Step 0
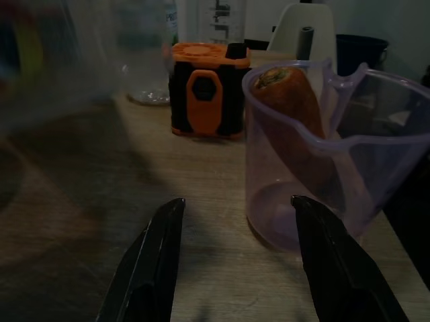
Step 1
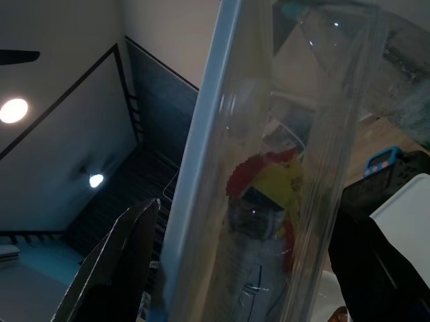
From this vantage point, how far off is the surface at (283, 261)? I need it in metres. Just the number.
0.09
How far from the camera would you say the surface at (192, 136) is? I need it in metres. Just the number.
0.08
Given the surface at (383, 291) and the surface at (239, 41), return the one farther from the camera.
surface at (239, 41)
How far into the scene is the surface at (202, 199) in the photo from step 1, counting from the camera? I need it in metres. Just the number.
0.09
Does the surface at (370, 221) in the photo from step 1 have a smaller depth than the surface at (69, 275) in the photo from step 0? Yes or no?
yes
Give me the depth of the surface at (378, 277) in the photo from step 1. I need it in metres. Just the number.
0.07
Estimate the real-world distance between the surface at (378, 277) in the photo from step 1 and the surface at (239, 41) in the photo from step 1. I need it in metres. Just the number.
0.08
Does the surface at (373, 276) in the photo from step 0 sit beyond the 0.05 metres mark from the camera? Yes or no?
yes
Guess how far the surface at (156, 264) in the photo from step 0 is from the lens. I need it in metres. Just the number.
0.07
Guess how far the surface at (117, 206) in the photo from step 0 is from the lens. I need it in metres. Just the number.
0.23
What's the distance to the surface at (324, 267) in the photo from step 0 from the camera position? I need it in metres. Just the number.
0.08
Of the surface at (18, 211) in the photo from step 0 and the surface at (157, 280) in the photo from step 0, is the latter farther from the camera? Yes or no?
no
